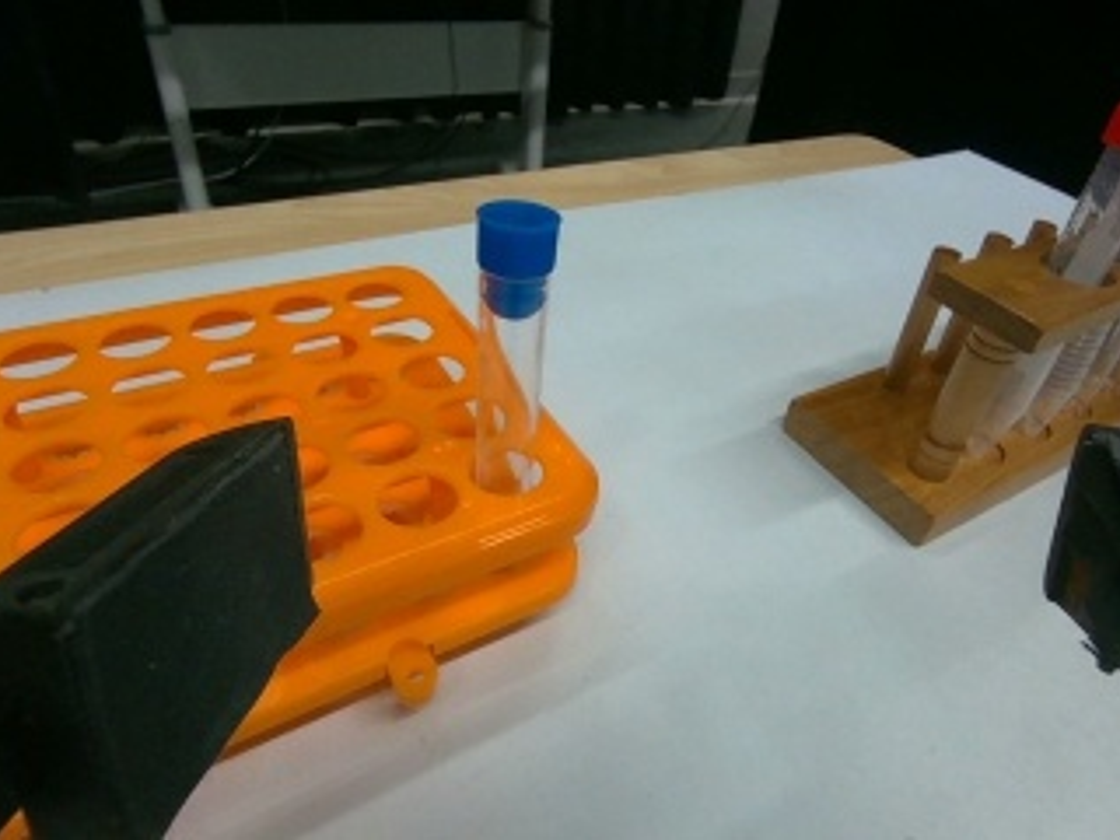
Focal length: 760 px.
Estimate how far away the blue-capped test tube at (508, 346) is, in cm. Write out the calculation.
True size ≈ 1.3 cm
Opposite edges: (481, 346), (544, 346)
Size in the image = 544 - 481 = 63 px
Distance from the camera = focal length · true size / size in the image = 760 · 1.3 / 63 = 15.7 cm
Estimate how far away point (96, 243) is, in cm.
37.0
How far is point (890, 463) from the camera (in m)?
0.259
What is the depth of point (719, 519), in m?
0.250
